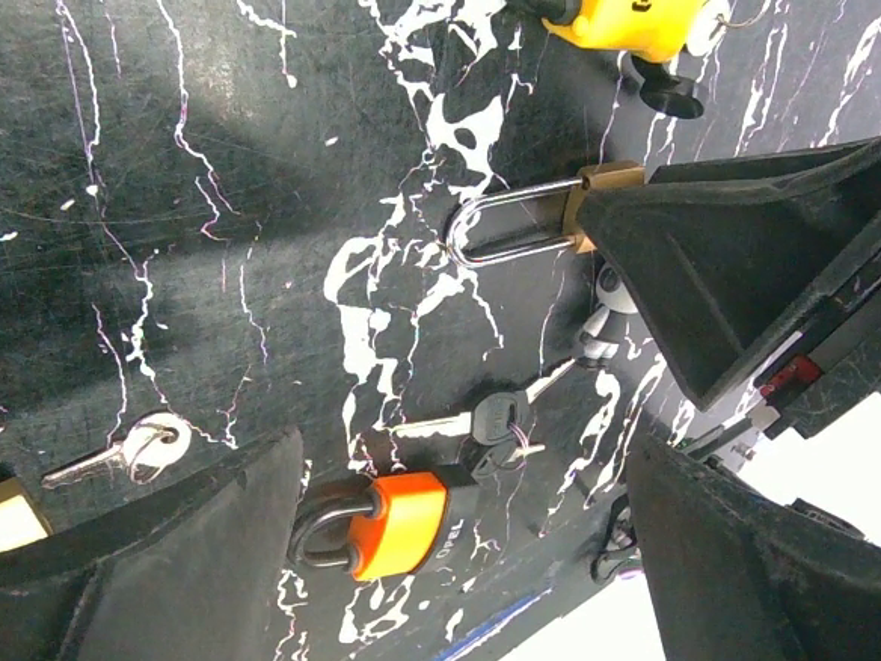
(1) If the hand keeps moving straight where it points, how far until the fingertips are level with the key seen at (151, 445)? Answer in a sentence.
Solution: The approach-axis offset between the TCP and the key seen at (151, 445) is 1.0 centimeters.
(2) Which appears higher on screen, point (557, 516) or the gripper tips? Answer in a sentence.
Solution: The gripper tips are higher in the image.
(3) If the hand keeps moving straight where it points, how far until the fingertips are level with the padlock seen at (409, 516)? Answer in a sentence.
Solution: The approach-axis offset between the TCP and the padlock seen at (409, 516) is 2.9 centimeters.
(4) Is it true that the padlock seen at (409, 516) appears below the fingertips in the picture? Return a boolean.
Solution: True.
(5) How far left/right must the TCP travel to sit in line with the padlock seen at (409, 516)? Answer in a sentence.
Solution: Taken left-right from the claw, the padlock seen at (409, 516) is located 2.0 centimeters left.
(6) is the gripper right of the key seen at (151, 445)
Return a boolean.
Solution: true
